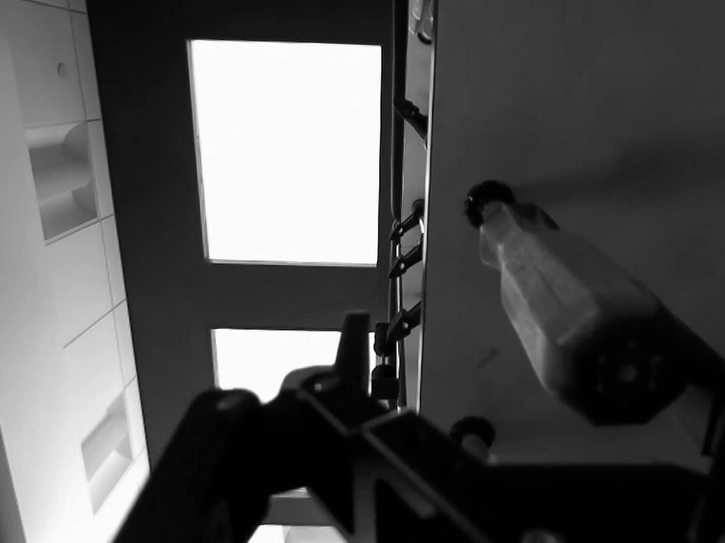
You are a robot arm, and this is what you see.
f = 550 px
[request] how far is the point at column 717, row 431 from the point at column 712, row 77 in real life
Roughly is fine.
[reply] Roughly 23 cm.
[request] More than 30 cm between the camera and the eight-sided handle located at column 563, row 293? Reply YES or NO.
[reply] NO.
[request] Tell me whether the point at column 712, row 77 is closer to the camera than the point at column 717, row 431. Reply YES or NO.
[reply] NO.
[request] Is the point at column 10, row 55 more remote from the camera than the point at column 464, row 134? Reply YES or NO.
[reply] YES.
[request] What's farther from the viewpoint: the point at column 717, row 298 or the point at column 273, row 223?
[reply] It's the point at column 273, row 223.
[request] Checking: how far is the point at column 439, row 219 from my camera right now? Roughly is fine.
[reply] Maybe 30 cm.
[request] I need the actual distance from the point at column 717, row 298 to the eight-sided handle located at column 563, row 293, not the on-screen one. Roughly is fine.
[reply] Somewhere around 24 cm.
